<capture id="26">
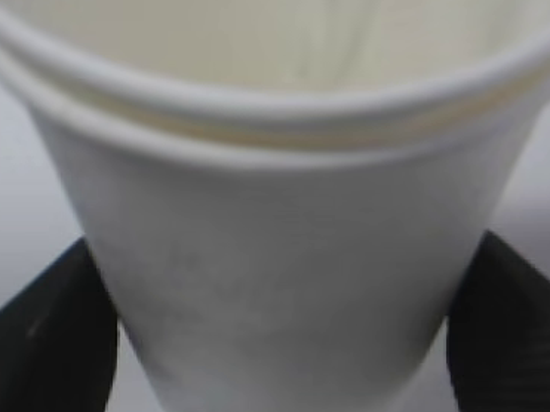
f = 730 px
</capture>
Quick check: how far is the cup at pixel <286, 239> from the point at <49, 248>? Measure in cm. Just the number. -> 14.9
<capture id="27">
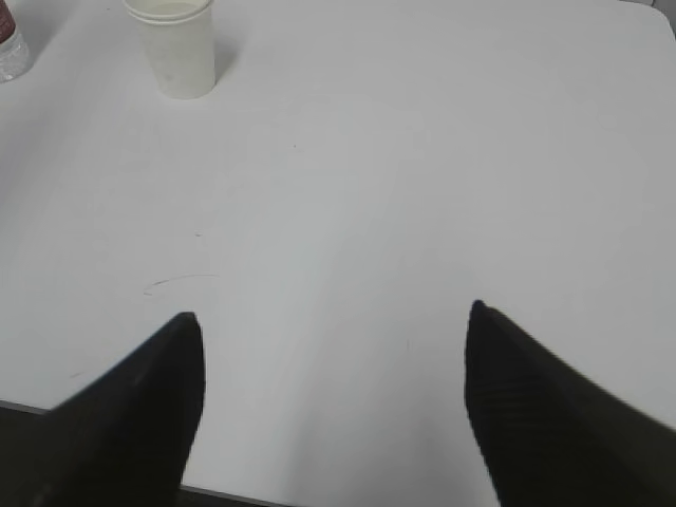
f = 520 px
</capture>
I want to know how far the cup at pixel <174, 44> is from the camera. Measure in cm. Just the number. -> 43.1
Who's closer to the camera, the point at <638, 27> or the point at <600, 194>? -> point at <600, 194>
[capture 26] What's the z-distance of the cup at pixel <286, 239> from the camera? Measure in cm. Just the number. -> 7.9
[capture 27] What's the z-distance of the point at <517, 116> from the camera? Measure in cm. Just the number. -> 49.0
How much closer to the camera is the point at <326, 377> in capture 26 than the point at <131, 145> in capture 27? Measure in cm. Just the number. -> 32.9
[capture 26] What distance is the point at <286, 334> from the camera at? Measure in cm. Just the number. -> 9.9
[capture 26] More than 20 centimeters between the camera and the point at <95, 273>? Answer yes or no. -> no
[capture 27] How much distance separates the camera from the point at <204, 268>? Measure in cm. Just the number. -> 37.4
